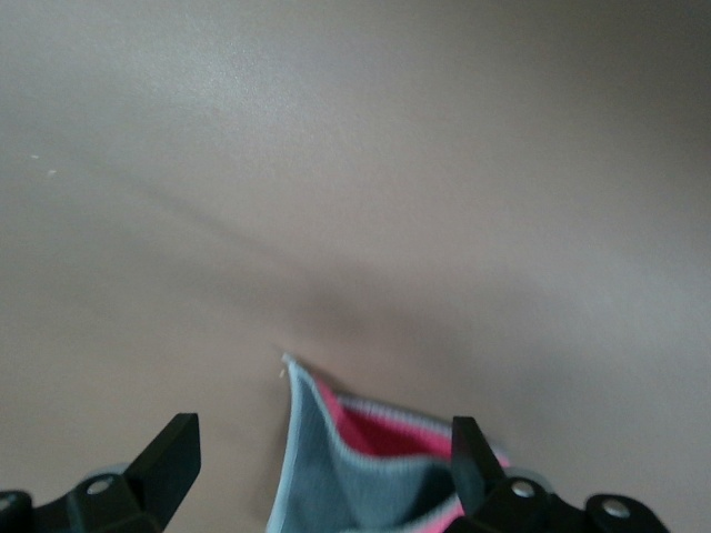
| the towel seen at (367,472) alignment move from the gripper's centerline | right by 0.6 inches, then down by 2.3 inches |
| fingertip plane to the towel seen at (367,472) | 2.4 inches |
